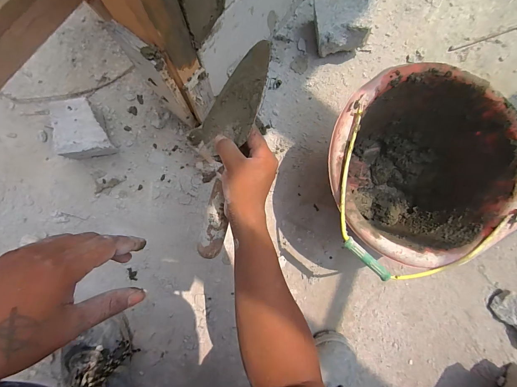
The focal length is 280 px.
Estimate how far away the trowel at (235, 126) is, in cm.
36.9
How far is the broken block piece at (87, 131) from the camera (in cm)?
51.8
